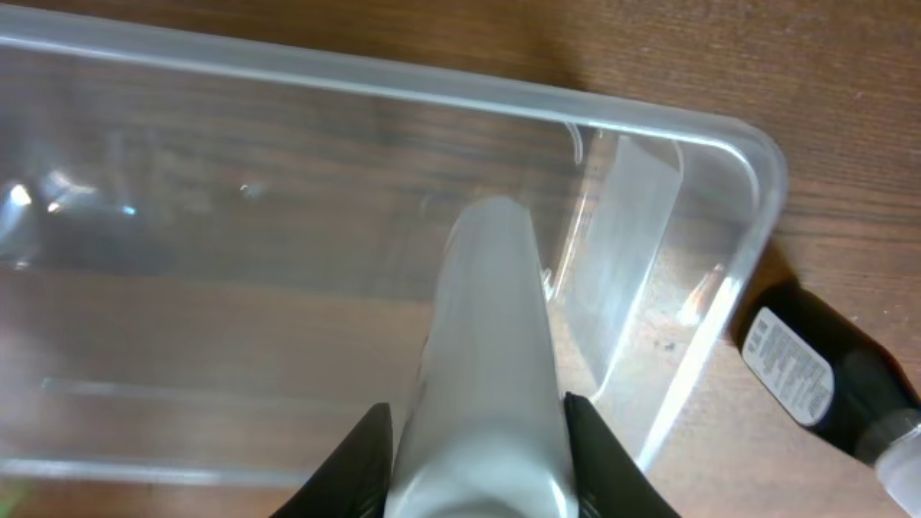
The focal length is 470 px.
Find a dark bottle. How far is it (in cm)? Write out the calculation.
Position in the image: (832, 376)
Edges: (814, 433), (882, 349)
Size in pixels = sqrt((882 - 814)^2 + (433 - 349)^2) = 108 px
True size: about 4.6 cm
Distance from the camera = focal length * true size / size in pixels = 470 * 4.6 / 108 = 20.0 cm
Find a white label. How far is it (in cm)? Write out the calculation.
Position in the image: (792, 369)
Edges: (750, 330), (828, 408)
Size in pixels = sqrt((828 - 750)^2 + (408 - 330)^2) = 110 px
True size: about 5.2 cm
Distance from the camera = focal length * true size / size in pixels = 470 * 5.2 / 110 = 22.2 cm
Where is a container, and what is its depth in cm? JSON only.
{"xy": [245, 177], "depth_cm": 20.5}
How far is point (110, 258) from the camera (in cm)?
22.0
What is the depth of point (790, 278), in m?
0.245
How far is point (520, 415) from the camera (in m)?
0.077
